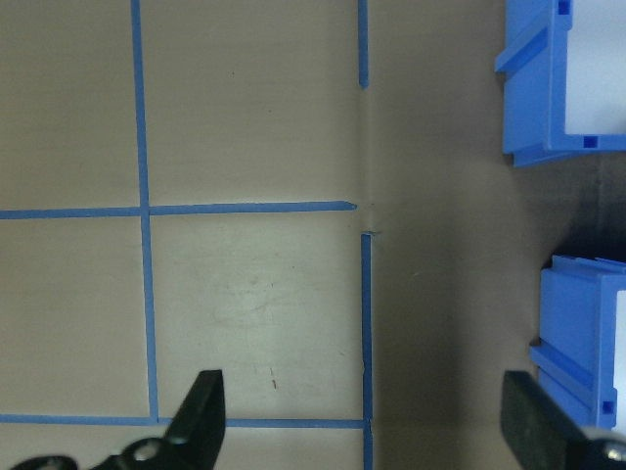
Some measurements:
(1) Can you tell how far the surface at x=604, y=143 is from the camera?
Solution: ~32.6 centimeters.
(2) Is the surface at x=293, y=313 more distant from the camera than 30 centimeters?
Solution: Yes.
(3) Okay, the surface at x=611, y=450 versus the surface at x=206, y=172: which one's closer to the camera?
Solution: The surface at x=611, y=450.
